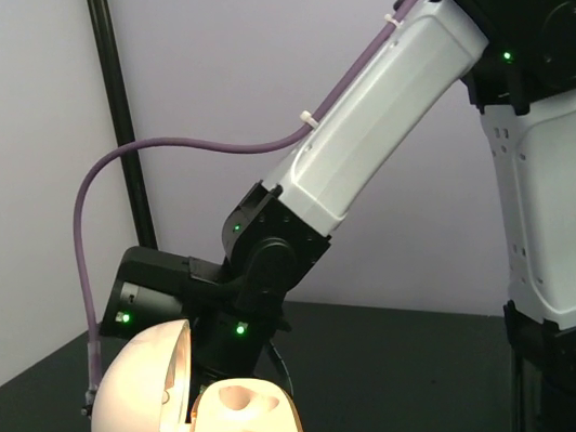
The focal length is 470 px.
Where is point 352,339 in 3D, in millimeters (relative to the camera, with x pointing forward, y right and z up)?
(719, 95, -187)

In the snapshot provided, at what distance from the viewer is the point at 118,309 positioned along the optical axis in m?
0.32

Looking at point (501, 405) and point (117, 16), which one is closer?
point (501, 405)

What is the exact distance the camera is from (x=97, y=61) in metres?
0.93

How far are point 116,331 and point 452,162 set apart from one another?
59.5 cm

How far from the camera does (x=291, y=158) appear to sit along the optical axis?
345 mm

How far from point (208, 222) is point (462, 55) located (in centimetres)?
71.6

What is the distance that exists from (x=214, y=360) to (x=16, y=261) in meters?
0.56

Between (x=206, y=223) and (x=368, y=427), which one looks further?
(x=206, y=223)

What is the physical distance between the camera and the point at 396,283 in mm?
834

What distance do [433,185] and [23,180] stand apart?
0.68 meters

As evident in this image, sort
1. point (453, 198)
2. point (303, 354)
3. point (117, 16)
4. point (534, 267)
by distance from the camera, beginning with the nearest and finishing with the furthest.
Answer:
point (534, 267)
point (303, 354)
point (453, 198)
point (117, 16)

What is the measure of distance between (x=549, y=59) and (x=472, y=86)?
0.07 meters

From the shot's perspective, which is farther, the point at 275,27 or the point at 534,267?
the point at 275,27

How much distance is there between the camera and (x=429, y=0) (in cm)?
33.2

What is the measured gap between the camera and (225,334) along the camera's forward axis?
0.34m

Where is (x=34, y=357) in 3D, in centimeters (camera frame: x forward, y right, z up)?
(76.4, -43.5, -24.3)

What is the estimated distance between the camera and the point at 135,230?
1027mm

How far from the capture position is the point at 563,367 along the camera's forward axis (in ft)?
1.36

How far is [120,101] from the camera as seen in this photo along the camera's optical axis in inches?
37.87

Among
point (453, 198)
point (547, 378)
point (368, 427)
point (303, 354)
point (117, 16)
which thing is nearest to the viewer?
point (547, 378)

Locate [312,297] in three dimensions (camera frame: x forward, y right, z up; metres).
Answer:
(0.909, 0.044, -0.156)

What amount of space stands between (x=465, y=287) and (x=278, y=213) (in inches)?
22.18
